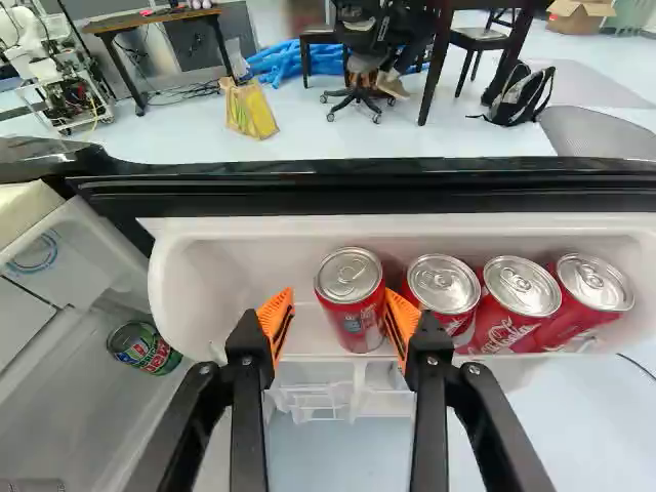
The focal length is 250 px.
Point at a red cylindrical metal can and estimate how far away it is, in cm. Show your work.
Pixel: (350, 282)
Edge pixels: (319, 299), (383, 299)
Size in the image = 383 - 319 = 64 px
Actual size ≈ 4.9 cm
Distance from the camera = focal length × actual size / size in the image = 250 × 4.9 / 64 = 19.1 cm
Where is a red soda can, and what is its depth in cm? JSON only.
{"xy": [441, 284], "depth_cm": 19.0}
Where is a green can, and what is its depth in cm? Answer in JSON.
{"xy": [135, 343], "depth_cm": 36.8}
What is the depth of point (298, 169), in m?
0.17
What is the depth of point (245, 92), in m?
1.67
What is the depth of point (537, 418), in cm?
72.6
